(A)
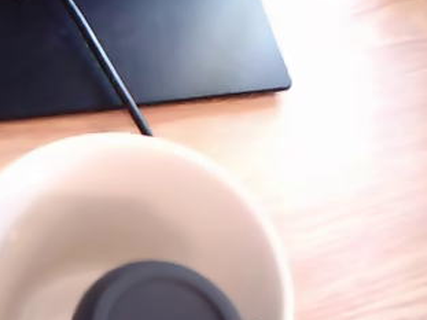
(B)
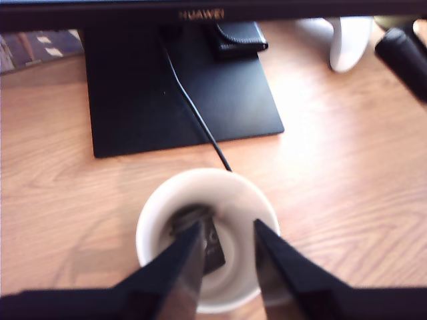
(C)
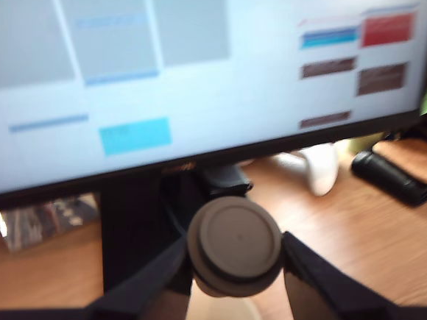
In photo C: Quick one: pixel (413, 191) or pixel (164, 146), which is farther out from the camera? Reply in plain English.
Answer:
Of pixel (164, 146) and pixel (413, 191), the more remote from the camera is pixel (413, 191).
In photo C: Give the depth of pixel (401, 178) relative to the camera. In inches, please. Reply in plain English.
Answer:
Pixel (401, 178) is at a depth of 15.8 inches.
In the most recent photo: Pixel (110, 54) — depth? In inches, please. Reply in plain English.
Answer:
The distance between the lens and pixel (110, 54) is 10.3 inches.
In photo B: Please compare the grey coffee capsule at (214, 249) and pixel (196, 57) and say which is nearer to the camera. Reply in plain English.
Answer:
From the camera's viewpoint, the closer of the grey coffee capsule at (214, 249) and pixel (196, 57) is the grey coffee capsule at (214, 249).
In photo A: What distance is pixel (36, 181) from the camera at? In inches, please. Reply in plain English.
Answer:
Judging by eye, pixel (36, 181) is 6.7 inches from the camera.
